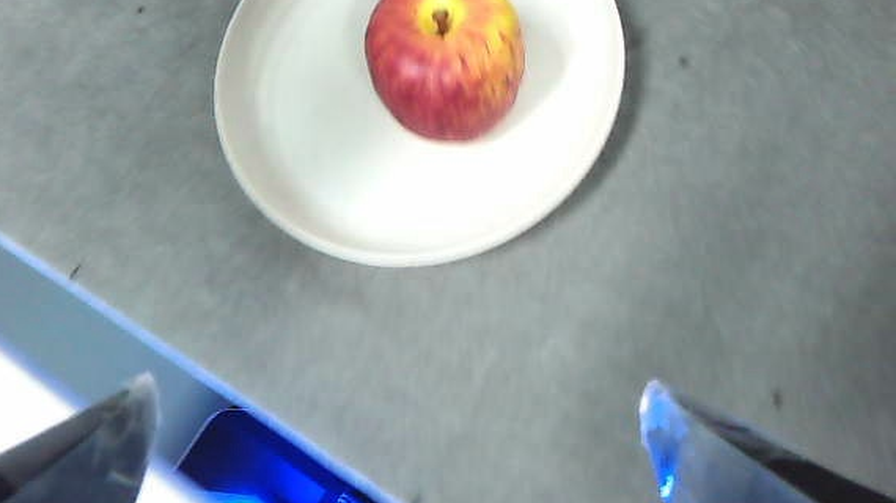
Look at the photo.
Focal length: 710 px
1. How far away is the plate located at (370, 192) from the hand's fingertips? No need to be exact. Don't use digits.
Two hundred thirty millimetres
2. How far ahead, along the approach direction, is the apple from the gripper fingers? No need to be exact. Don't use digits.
One hundred ninety-nine millimetres
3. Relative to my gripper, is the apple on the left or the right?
Right
